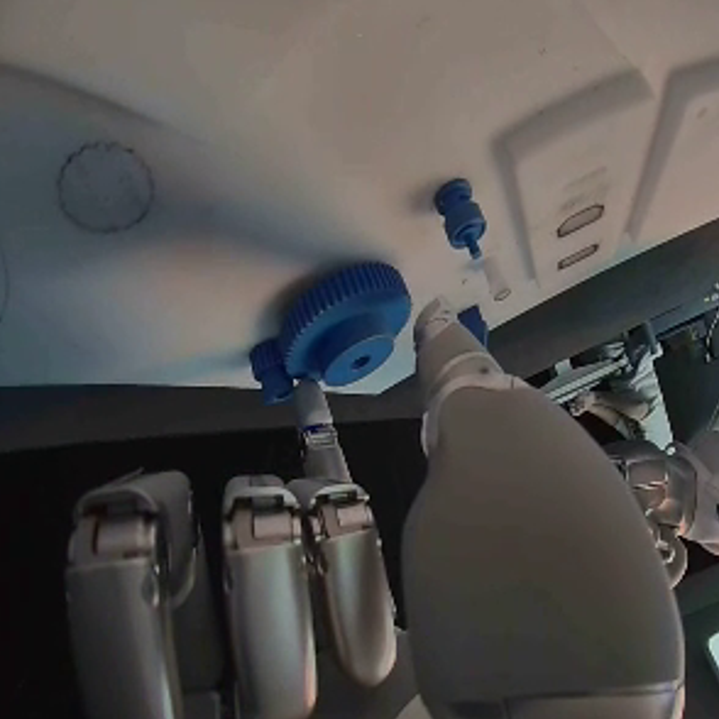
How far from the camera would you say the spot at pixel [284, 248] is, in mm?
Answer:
about 107 millimeters
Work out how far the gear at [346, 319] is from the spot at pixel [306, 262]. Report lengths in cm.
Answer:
about 2.4 centimeters
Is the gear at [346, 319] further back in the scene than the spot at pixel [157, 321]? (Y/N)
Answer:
Y
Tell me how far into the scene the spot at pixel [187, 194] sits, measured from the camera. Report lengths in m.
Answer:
about 0.076 meters
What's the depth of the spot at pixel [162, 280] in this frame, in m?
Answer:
about 0.095 meters
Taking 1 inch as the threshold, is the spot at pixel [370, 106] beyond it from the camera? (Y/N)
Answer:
Y
